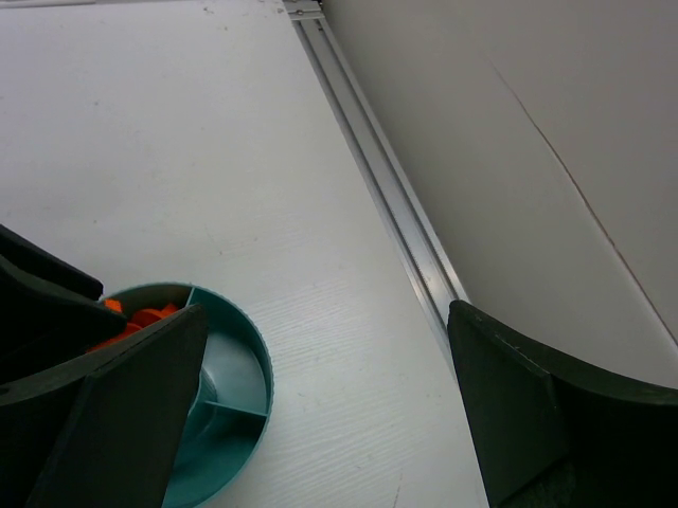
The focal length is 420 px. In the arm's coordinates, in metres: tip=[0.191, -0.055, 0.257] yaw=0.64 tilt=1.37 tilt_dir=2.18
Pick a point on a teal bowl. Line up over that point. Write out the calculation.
Teal bowl: at (227, 420)
Spot straight below the gripper: (289, 410)
Offset right in the picture: about -0.046 m
Offset up in the picture: about -0.017 m
Picture right, in the arm's axes = (cos(yaw), sin(yaw)) = (cos(0.64), sin(0.64)) = (0.802, 0.597)
Picture up, in the arm's axes = (-sin(yaw), cos(yaw)) = (-0.597, 0.802)
Move = offset right * picture right + offset up * picture up = -0.046 * (0.802, 0.597) + (-0.017) * (-0.597, 0.802) = (-0.027, -0.041) m
Target = tip + move = (0.191, -0.055) + (-0.027, -0.041) = (0.164, -0.096) m
Length of the move = sqrt((-0.027)^2 + (-0.041)^2) = 0.049 m
Lined up before moving (within 0.02 m)? 0.049 >= 0.02, so no
